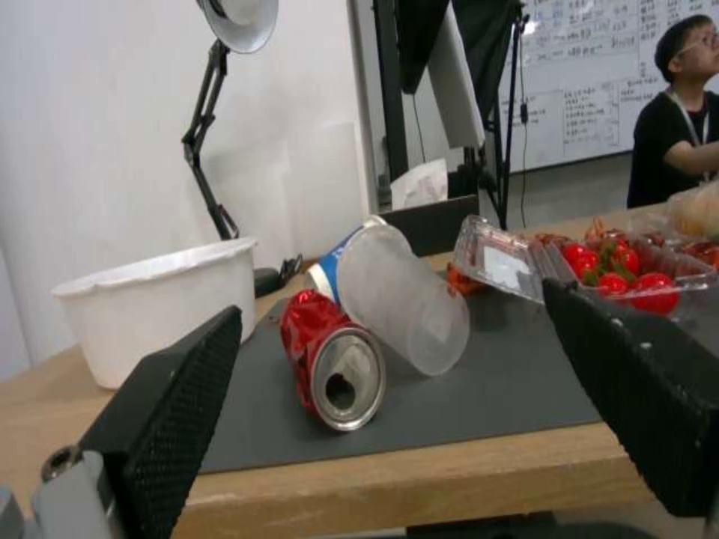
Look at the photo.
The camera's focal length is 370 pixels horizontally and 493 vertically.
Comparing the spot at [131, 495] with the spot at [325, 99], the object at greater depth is the spot at [325, 99].
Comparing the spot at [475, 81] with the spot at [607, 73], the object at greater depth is the spot at [607, 73].
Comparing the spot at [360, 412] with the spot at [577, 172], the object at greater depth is the spot at [577, 172].
